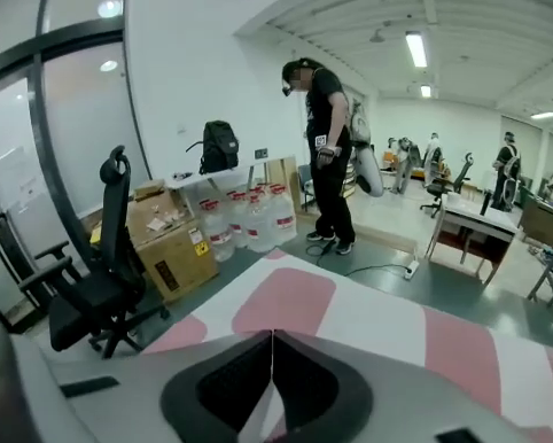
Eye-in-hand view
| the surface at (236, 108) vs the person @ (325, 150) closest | person @ (325, 150) |
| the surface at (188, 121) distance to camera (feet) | 5.3 |
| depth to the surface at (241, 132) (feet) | 6.7 |
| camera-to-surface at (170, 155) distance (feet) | 5.1 |
